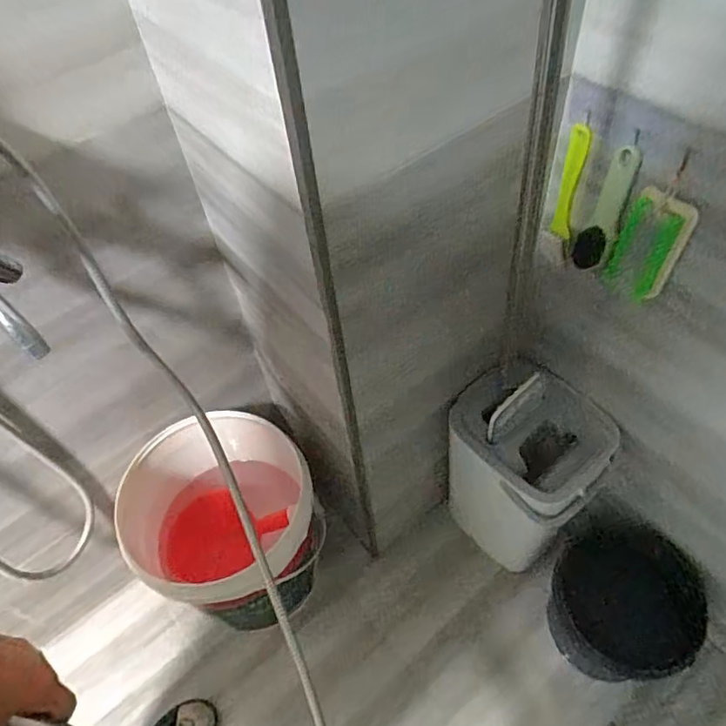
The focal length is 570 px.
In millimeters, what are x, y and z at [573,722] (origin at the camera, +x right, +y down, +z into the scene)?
(377, 644, 1019)

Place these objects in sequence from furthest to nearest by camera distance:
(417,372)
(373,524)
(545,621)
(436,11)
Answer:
(373,524) > (545,621) > (417,372) > (436,11)

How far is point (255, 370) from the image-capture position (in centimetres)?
109.5

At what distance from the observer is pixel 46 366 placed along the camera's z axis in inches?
30.84

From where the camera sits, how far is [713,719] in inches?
38.51

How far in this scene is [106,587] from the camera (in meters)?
1.176

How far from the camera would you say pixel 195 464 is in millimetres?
1087

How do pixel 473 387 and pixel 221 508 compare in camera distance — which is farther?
pixel 221 508

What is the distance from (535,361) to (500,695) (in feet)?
2.054

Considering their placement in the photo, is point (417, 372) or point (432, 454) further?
point (432, 454)

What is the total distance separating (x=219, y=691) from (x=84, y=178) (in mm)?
926

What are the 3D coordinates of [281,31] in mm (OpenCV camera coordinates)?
(-71, -291, 498)

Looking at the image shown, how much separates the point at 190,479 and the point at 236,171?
67.1 centimetres

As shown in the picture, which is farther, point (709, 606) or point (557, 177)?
point (709, 606)

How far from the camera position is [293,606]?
3.748 ft

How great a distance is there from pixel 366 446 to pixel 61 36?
0.801 meters

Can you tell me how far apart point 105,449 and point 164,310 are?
281 millimetres

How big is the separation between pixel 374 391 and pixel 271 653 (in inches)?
21.92

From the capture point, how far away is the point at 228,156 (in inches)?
24.71

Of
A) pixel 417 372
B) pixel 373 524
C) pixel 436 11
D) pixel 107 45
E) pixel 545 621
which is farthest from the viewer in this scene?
pixel 373 524

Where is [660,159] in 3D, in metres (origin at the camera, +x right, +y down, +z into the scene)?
(0.333, -0.227, 0.635)

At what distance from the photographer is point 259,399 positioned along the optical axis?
1.169 m

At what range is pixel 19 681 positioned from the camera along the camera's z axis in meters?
0.426
